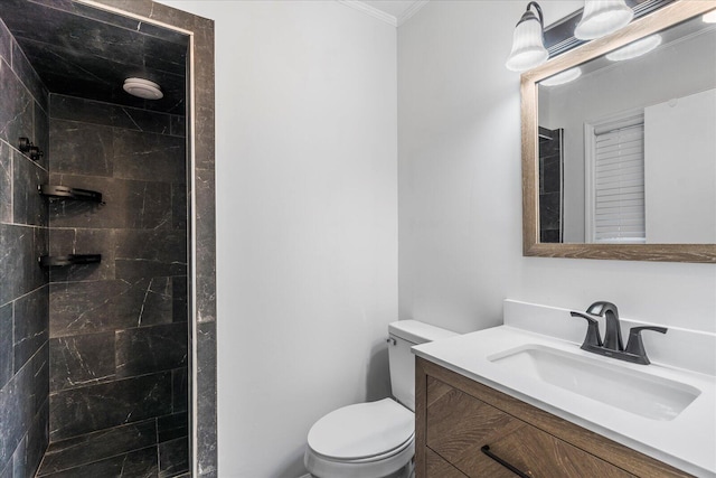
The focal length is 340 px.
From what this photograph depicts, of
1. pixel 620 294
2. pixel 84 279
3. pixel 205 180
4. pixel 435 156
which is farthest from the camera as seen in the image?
pixel 84 279

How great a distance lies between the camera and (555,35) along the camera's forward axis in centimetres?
120

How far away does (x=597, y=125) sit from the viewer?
1.13m

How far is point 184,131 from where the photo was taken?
7.70ft

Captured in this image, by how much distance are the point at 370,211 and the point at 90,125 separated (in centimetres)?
179

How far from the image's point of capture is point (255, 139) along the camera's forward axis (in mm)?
1497

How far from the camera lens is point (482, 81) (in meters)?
1.46

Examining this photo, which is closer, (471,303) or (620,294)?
(620,294)

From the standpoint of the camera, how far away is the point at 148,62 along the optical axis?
158 cm

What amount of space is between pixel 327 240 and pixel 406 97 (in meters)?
0.92

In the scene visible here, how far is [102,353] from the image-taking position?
206 cm

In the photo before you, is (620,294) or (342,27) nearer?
(620,294)

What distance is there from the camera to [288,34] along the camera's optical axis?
61.9 inches

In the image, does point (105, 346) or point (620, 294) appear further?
point (105, 346)

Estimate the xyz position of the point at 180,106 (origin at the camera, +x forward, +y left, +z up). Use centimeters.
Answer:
(221, 116, 87)

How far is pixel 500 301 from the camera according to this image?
1.40 m

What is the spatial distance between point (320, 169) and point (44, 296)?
5.53ft

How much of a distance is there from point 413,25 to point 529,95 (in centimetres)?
89

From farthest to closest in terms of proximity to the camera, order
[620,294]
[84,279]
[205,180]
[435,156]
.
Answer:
[84,279], [435,156], [205,180], [620,294]

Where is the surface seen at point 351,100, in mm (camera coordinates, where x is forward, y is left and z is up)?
(1792, 33, 740)

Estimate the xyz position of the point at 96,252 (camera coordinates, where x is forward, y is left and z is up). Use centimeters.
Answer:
(206, 160, -8)

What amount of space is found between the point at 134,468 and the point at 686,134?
2.70m

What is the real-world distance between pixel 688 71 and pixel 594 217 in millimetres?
460
